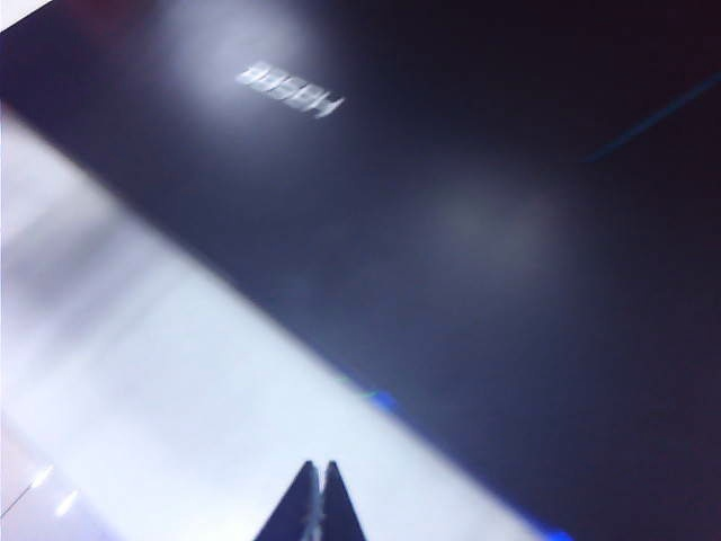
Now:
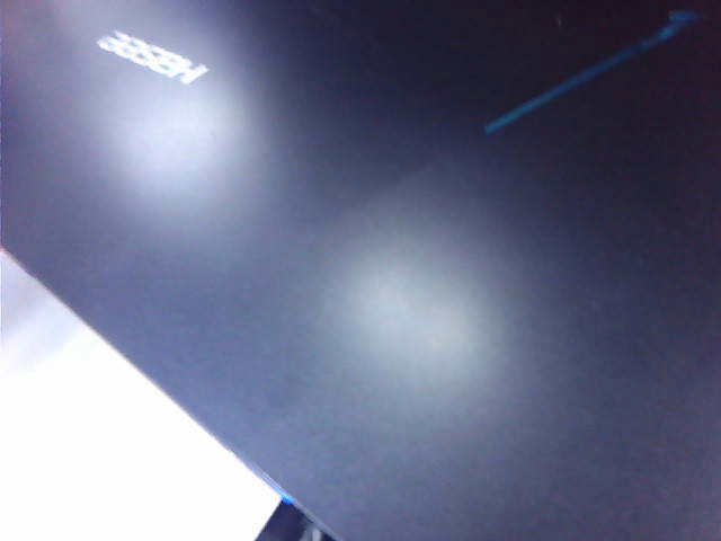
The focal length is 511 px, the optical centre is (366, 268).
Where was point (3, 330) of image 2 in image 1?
[129, 287]
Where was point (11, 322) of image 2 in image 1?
[136, 280]
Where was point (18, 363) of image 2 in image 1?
[146, 316]
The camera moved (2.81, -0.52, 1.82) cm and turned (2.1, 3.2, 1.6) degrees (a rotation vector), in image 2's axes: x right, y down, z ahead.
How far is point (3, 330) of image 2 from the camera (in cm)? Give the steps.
Match in image 1: (129, 287)
Lens distortion: small
Without the rotation = (129, 287) rotated by (-2.1, -3.2, -1.6) degrees = (94, 314)
Disparity in x = 94 - 3 = 91 px
Pixels from centre = 94 - 366 = -272 px
Depth = (focal length × move right - pixels from centre × move ahead) / disparity = (511 × 2.81 - (-272) × 1.82) / 91 = (1435.91 - (-495.04)) / 91 = 1930.95 / 91 = 21.2 cm
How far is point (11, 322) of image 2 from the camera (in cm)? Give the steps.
Match in image 1: (136, 280)
Lens distortion: small
Without the rotation = (136, 280) rotated by (-2.1, -3.2, -1.6) degrees = (101, 306)
Disparity in x = 101 - 11 = 90 px
Pixels from centre = 101 - 366 = -265 px
Depth = (focal length × move right - pixels from centre × move ahead) / disparity = (511 × 2.81 - (-265) × 1.82) / 90 = (1435.91 - (-482.3)) / 90 = 1918.21 / 90 = 21.3 cm
